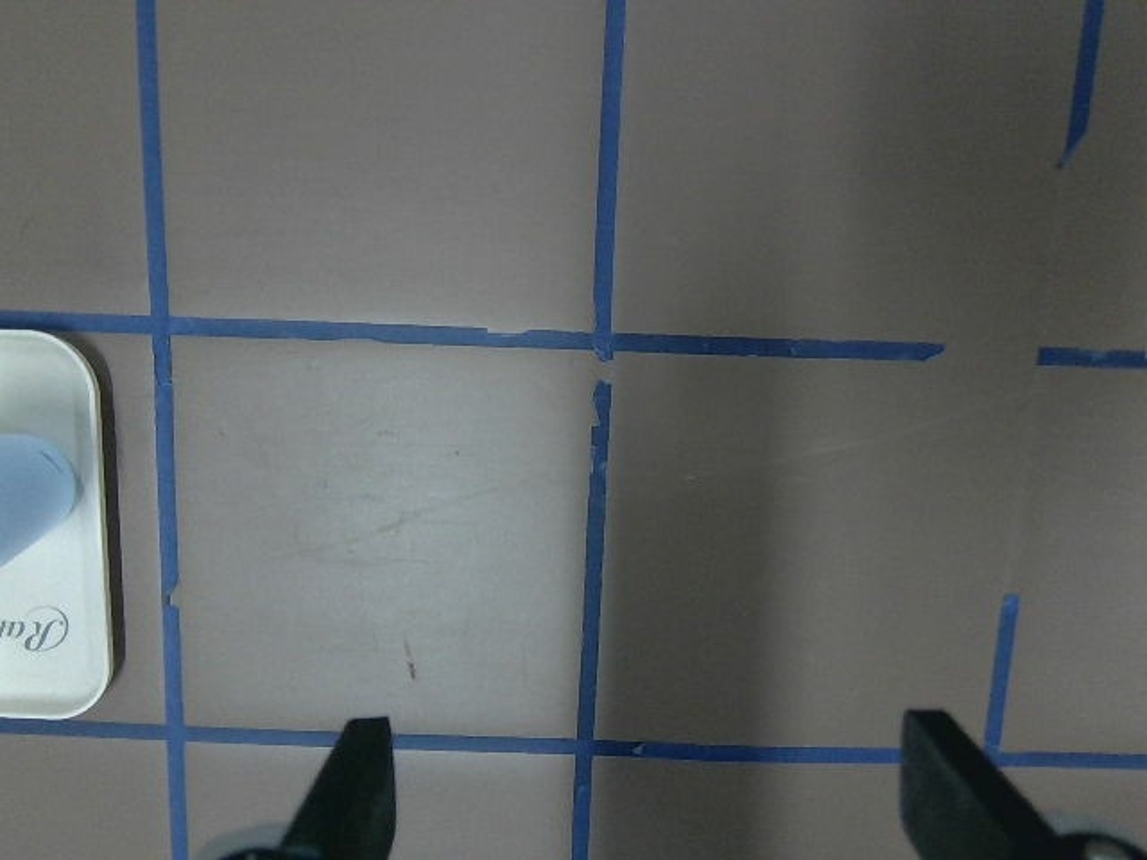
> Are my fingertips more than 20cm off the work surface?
yes
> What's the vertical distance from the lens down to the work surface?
approx. 45.6cm
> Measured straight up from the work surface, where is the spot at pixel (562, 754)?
approx. 0.0cm
